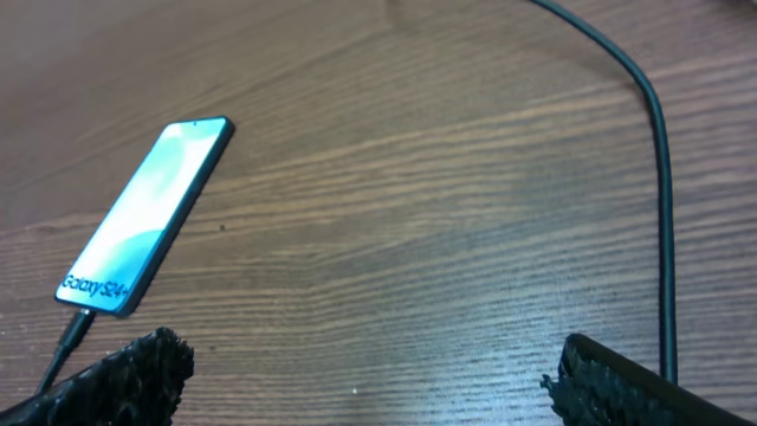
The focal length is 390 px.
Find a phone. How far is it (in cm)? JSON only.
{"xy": [107, 282], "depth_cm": 24.1}
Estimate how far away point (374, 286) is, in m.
0.183
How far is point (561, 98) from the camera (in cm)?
20.4
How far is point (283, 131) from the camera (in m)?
0.276
